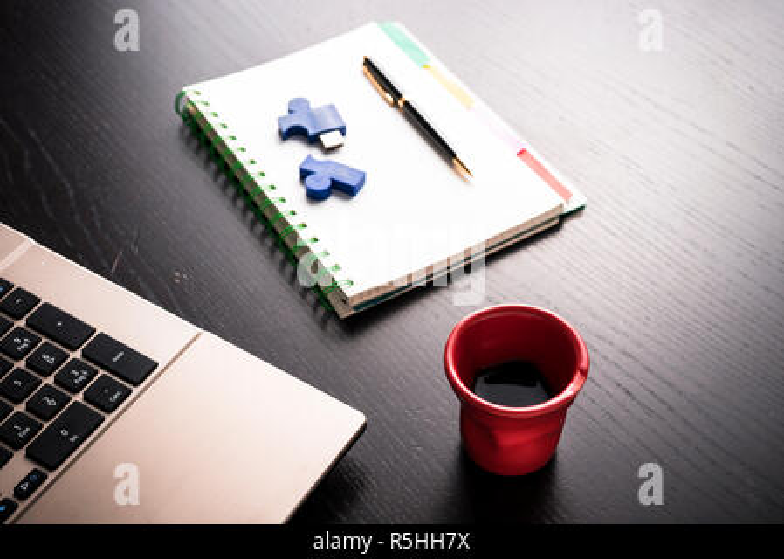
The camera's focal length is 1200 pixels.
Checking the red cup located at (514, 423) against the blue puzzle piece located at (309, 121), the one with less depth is the red cup.
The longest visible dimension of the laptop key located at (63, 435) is 3.9 cm.
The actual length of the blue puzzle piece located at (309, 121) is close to 4.1 cm.
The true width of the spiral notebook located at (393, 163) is 16.7 cm.
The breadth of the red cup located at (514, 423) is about 6.8 cm.
